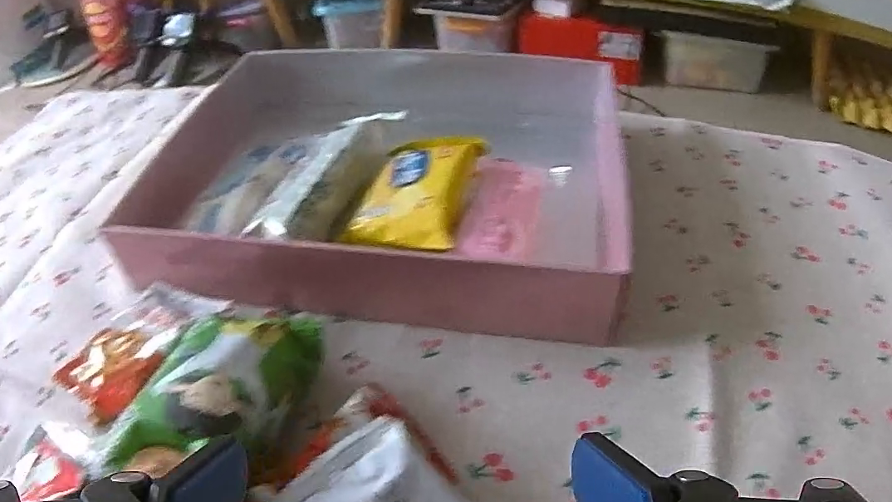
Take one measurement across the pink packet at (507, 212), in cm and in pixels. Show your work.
True span ~ 3.3 cm
Edges: (470, 205), (537, 219)
Apparent span = sqrt((537 - 470)**2 + (219 - 205)**2) = 68 px
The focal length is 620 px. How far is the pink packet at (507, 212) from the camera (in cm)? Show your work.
Depth = focal length * true span / apparent span = 620 * 3.3 / 68 = 30.1 cm
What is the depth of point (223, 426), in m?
0.197
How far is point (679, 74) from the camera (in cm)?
102.9
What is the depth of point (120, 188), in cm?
39.5
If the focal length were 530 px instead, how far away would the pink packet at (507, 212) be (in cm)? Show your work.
Depth = focal length * true span / apparent span = 530 * 3.3 / 68 = 25.7 cm
